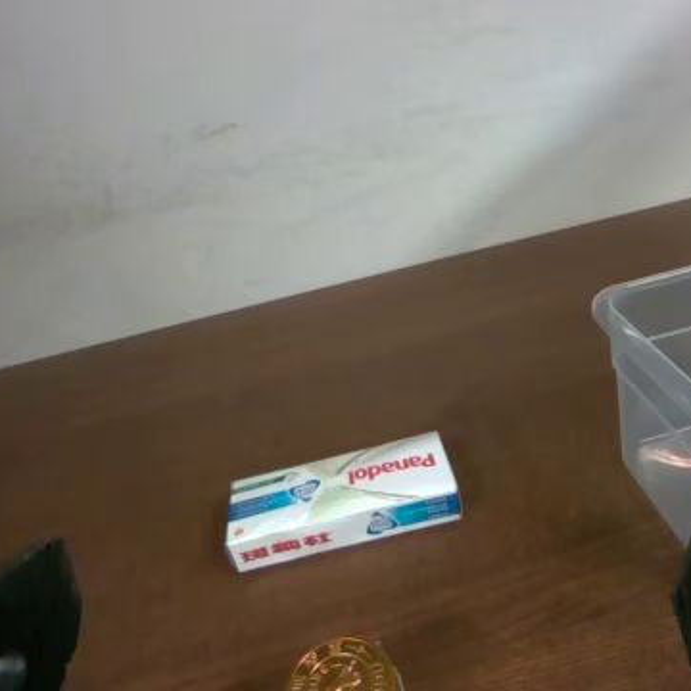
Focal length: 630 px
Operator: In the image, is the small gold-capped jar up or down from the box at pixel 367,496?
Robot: Down
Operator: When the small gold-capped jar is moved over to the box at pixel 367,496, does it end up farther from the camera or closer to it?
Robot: Farther
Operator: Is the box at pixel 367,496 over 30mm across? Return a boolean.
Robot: True
